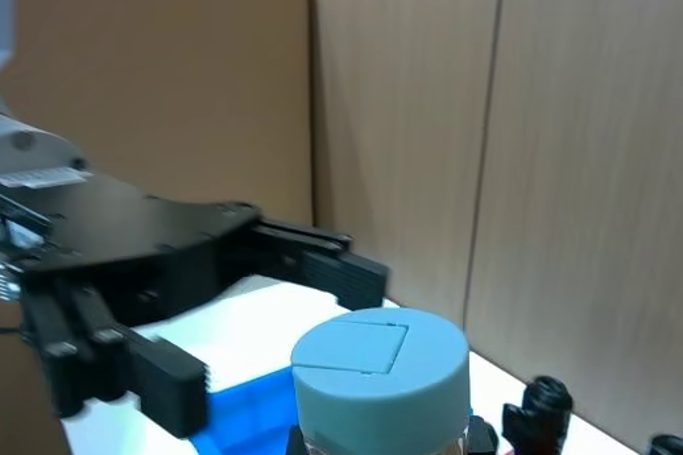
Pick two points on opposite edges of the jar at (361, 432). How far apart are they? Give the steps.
True size ≈ 4.0 cm
Edges: (305, 436), (465, 425)
Apparent size = √((465 − 305)² + (436 − 425)²) = 160 px
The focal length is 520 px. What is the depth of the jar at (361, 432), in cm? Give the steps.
Depth = focal length × true size / apparent size = 520 × 4.0 / 160 = 13.0 cm
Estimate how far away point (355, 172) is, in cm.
84.8
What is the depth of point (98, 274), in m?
0.148
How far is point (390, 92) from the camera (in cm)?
73.4
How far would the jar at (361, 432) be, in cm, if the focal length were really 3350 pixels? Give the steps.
Depth = focal length × true size / apparent size = 3350 × 4.0 / 160 = 83.8 cm
